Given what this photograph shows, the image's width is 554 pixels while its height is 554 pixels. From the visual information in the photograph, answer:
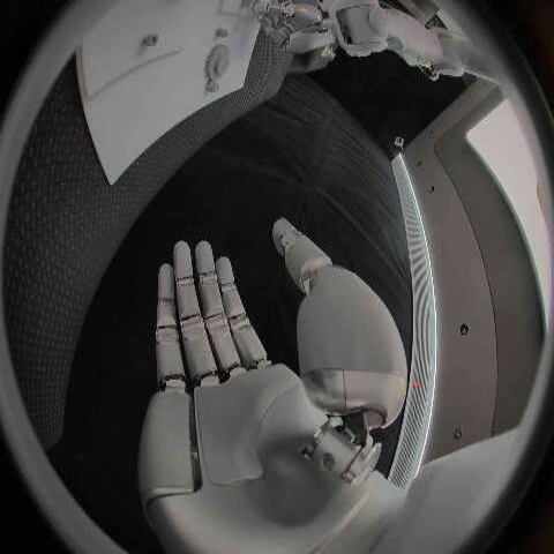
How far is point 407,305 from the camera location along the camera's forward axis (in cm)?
127.4

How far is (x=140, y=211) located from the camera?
8.92 inches

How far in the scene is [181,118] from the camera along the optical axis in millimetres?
195
